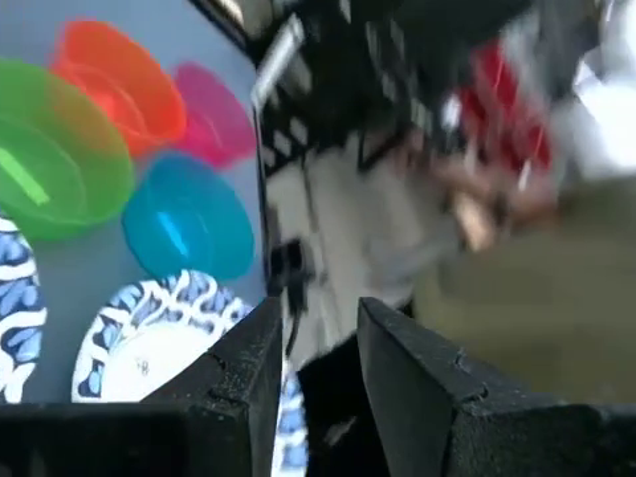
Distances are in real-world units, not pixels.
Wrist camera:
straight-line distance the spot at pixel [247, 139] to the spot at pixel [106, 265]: 27.9 cm
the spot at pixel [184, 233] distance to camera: 39.2 cm
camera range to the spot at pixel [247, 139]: 53.7 cm
